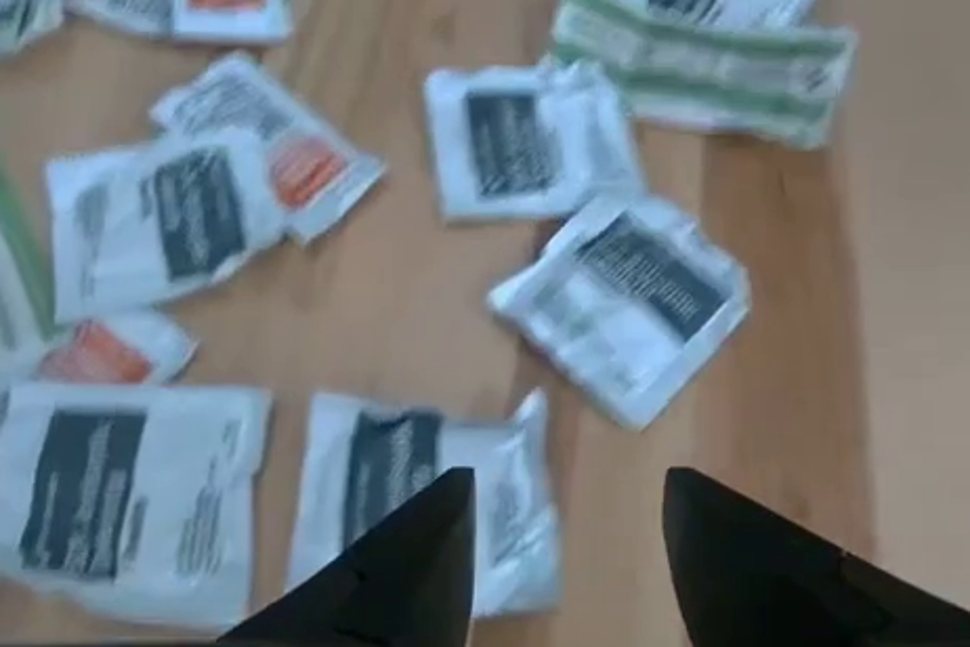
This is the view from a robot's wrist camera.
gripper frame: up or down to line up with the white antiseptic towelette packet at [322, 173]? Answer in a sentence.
You'd move up.
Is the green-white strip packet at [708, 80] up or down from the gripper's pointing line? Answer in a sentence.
Move up.
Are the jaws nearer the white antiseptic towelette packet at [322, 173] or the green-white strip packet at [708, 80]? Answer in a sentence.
My pick is the white antiseptic towelette packet.
